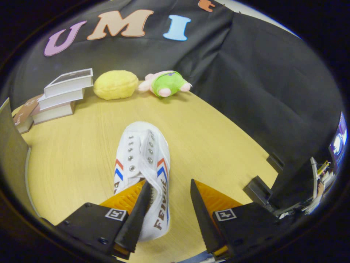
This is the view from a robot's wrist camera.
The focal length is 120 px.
Relative to the camera, the yellow plush cushion near (116, 84) sits at a depth of 0.354 m.
A straight line from the spot at pixel (206, 95) to the yellow plush cushion near (116, 84) would be 0.912 m long.
From the viewpoint of this photo, the light wooden table near (216, 139) is 0.326 m away.
